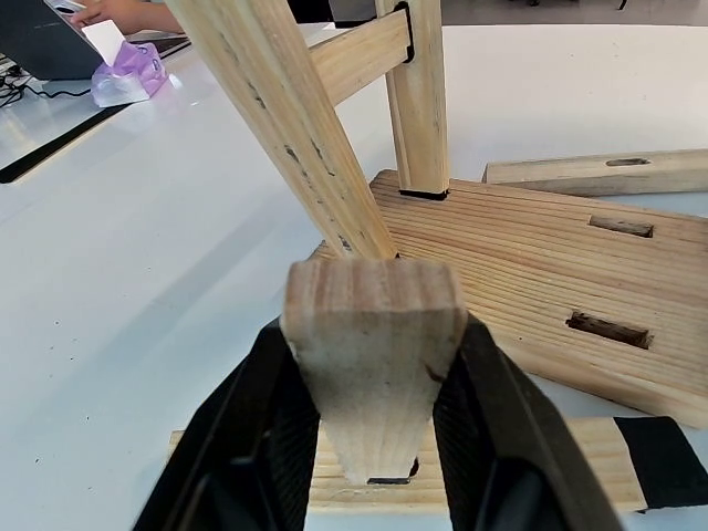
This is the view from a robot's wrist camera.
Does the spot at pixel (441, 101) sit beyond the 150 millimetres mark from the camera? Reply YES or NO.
YES
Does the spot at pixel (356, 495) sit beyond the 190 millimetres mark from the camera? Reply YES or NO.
NO
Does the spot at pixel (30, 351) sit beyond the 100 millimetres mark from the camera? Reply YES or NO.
YES
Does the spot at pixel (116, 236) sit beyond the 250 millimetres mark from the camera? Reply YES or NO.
YES
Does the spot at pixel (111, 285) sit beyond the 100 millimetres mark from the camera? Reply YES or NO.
YES
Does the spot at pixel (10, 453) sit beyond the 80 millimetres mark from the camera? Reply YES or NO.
YES
